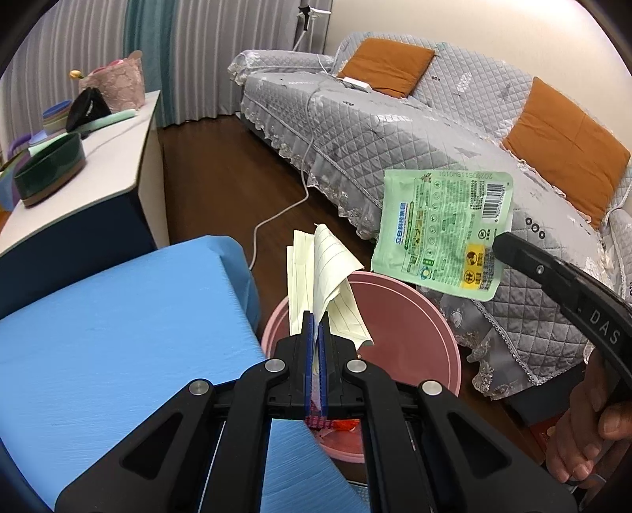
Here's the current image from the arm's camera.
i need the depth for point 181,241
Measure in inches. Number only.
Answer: 27.9
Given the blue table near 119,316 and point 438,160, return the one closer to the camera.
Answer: blue table near 119,316
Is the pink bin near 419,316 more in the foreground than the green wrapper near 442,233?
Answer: No.
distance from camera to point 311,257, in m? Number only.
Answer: 0.158
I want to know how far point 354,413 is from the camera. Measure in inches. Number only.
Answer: 2.5
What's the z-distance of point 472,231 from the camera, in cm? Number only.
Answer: 14.8
